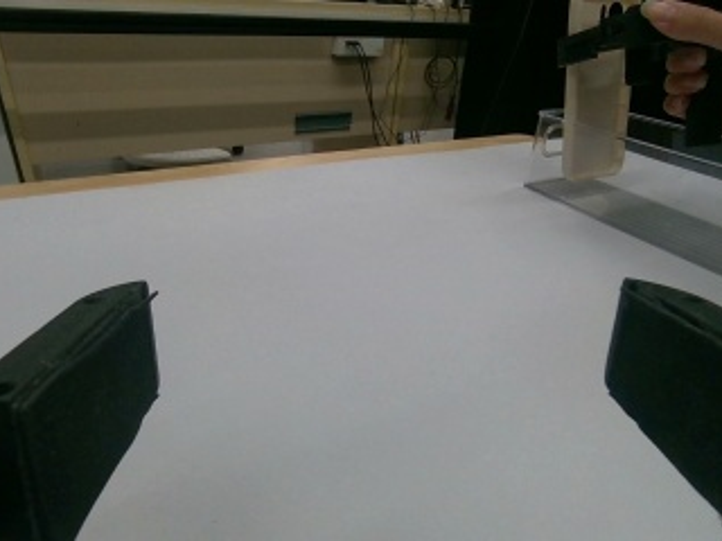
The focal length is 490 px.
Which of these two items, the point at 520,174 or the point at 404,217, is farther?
the point at 520,174

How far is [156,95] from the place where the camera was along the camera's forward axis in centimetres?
134.6

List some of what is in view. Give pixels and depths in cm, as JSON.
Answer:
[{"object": "rack", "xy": [673, 226], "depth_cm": 43.6}, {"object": "case", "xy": [594, 102], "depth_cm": 44.2}]

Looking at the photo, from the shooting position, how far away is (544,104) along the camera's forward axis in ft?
4.95

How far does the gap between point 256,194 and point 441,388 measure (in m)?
0.27

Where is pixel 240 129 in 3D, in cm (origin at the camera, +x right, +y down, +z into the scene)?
(-38.2, -44.4, 151.7)

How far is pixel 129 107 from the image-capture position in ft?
4.35

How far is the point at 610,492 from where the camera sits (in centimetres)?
19.6

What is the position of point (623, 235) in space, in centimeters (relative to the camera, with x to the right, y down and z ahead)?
(21.6, -2.9, 41.8)

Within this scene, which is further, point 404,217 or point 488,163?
point 488,163

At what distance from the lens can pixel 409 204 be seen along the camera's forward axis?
43.9 centimetres

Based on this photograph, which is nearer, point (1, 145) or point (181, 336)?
point (181, 336)

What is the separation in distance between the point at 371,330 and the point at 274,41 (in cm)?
138.7

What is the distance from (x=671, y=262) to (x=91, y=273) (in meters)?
0.41

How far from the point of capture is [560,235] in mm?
407

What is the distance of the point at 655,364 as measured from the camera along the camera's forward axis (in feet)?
0.28

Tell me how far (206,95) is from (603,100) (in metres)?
1.24

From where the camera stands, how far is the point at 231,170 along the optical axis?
1.759 feet
